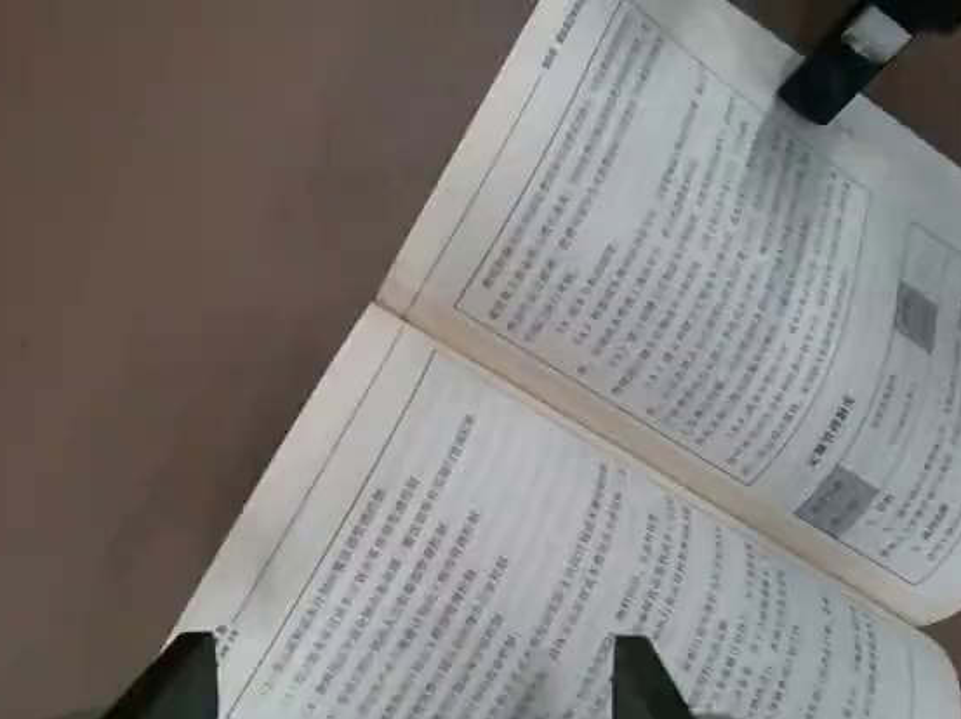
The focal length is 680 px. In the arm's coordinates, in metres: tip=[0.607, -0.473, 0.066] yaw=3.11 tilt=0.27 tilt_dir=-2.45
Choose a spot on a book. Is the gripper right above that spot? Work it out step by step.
Book: pixel (666, 386)
Going straight down, the gripper lands at: (404, 615)
Offset right in the picture ~ 0.086 m
Offset up in the picture ~ 0.066 m
Picture right, in the arm's axes = (cos(yaw), sin(yaw)) = (cos(3.11), sin(3.11)) = (-1.000, 0.032)
Picture up, in the arm's axes = (-sin(yaw), cos(yaw)) = (-0.032, -1.000)
Move = offset right * picture right + offset up * picture up = 0.086 * (-1.000, 0.032) + 0.066 * (-0.032, -1.000) = (-0.088, -0.063) m
New position = tip + move = (0.607, -0.473) + (-0.088, -0.063) = (0.519, -0.536) m
Distance to move = sqrt((-0.088)**2 + (-0.063)**2) = 0.108 m
Lined up (within 0.02 m)? 0.108 >= 0.02, so no
